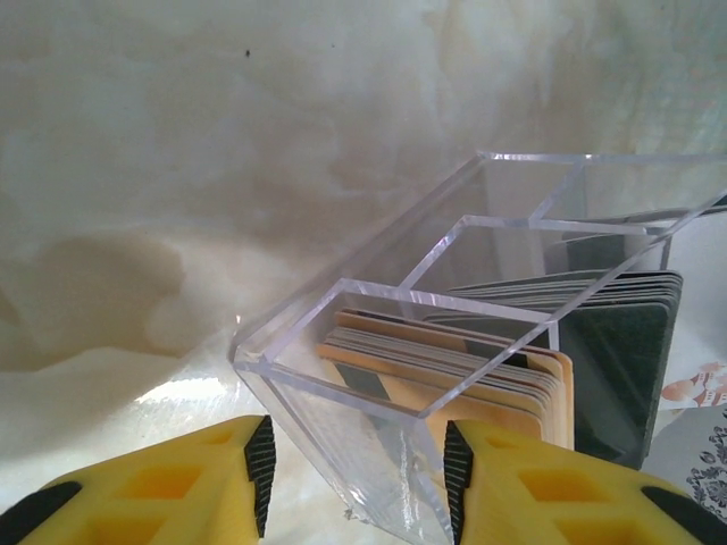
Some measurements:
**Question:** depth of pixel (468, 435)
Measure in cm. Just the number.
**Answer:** 8.0

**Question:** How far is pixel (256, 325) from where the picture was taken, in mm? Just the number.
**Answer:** 108

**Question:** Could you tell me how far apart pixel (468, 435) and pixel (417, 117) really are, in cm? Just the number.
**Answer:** 7.8

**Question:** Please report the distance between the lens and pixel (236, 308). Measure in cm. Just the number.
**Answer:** 10.3

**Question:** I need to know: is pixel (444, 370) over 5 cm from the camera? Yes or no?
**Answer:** Yes

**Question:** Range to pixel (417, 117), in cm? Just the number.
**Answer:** 11.6

